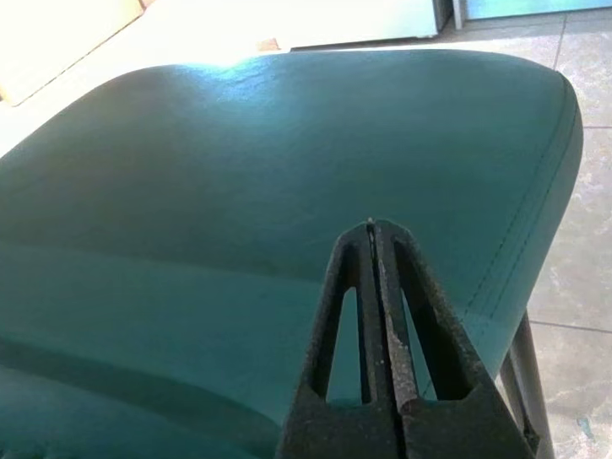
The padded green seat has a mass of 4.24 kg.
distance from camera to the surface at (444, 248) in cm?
22.4
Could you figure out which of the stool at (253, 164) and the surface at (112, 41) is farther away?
surface at (112, 41)
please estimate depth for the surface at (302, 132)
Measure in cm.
31.7
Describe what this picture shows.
A black gripper is held over a dark green padded seat with stitched edges, with a grey tiled floor and bright light in the background.
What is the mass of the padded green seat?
The padded green seat has a mass of 4.24 kg.
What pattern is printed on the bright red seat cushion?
The seat cushion is dark green rather than red, and it is plain with no printed pattern.
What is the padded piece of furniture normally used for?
It is normally used for sitting on.
